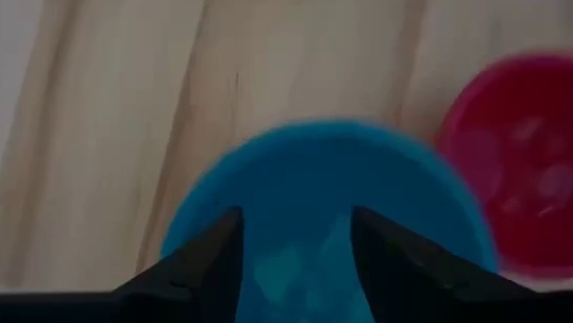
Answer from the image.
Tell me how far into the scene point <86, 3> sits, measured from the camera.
Approximately 0.200 m
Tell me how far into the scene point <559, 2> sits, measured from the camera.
Approximately 0.239 m
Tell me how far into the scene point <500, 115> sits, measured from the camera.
Approximately 0.212 m
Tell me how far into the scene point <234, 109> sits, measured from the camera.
Approximately 0.213 m
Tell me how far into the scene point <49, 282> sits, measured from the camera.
Approximately 0.200 m
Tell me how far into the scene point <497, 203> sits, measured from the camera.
Approximately 0.208 m
